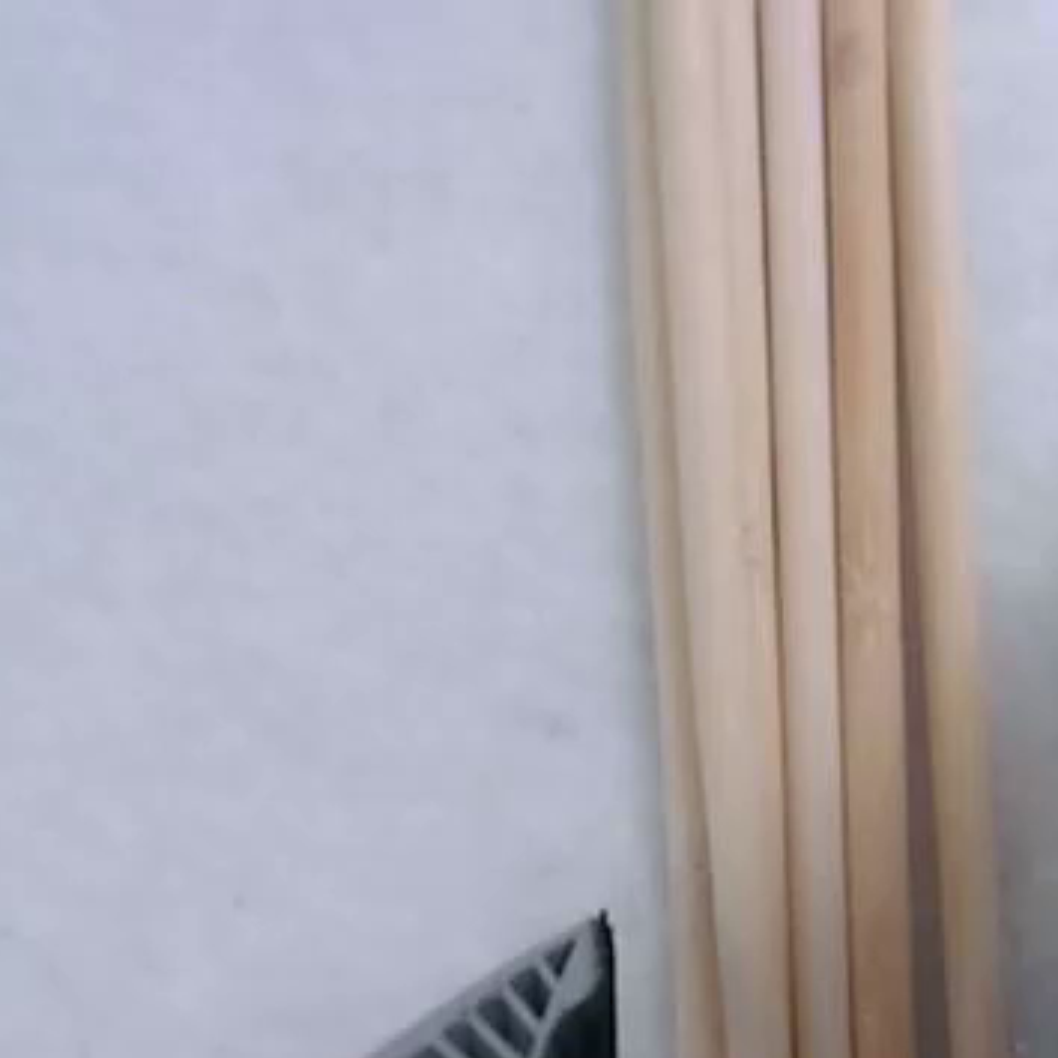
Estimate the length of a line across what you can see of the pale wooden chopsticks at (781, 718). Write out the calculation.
Actual span ≈ 3.0 cm
Opposite edges: (665, 725), (979, 708)
Apparent span = √((979 − 665)² + (725 − 708)²) = 314 px
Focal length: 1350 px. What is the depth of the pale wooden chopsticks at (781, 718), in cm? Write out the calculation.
Depth = focal length × actual span / apparent span = 1350 × 3.0 / 314 = 12.9 cm
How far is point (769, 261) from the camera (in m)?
0.13
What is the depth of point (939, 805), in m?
0.13
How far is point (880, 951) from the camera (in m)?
0.13
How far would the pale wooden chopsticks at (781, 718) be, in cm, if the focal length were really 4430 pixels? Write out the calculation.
Depth = focal length × actual span / apparent span = 4430 × 3.0 / 314 = 42.3 cm
